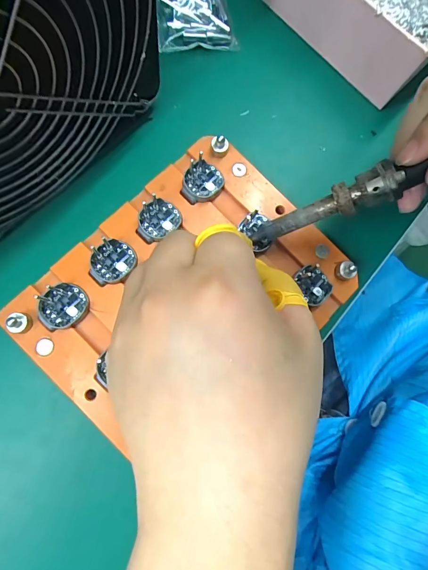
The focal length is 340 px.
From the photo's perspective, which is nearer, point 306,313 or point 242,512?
point 242,512

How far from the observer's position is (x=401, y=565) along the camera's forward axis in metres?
0.19

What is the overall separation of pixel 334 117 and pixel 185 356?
244 mm

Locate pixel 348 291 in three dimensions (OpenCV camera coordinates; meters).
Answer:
(0.093, 0.004, 0.233)

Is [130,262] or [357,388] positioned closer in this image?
[130,262]

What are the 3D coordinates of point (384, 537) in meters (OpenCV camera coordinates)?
(0.101, 0.149, 0.200)

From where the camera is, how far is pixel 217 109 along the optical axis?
10.34 inches

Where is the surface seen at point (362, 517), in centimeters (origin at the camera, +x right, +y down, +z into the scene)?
(9.2, 14.3, 20.9)

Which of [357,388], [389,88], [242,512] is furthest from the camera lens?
[357,388]

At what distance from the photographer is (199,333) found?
0.11 meters

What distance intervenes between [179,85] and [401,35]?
0.501 feet

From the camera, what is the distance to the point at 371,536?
8.01 inches

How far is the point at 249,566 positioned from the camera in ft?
0.35

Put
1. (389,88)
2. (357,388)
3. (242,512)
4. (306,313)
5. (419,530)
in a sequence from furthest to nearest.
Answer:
(357,388), (389,88), (419,530), (306,313), (242,512)

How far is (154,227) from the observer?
22.4cm

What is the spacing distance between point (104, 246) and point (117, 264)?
14 mm

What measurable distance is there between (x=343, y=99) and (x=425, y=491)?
0.28 meters

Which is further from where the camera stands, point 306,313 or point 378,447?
point 378,447

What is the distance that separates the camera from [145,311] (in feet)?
0.40

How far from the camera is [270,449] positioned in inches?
4.39

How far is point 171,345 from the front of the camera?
4.51 inches

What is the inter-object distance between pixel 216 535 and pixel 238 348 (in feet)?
0.20

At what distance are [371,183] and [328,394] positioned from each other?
9.66 inches
